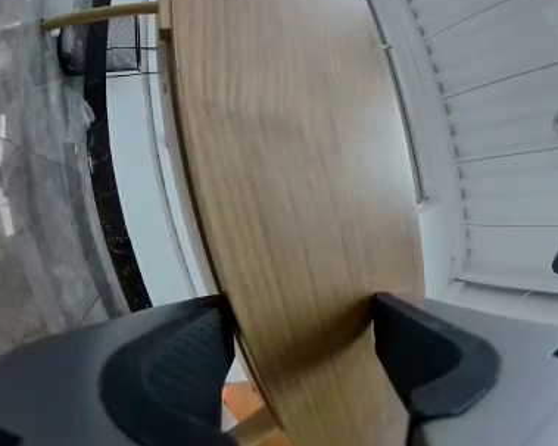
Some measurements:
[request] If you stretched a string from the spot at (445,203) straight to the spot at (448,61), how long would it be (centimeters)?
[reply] Estimated: 148.5 centimeters.
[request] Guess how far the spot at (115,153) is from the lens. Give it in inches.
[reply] Roughly 30.6 inches.
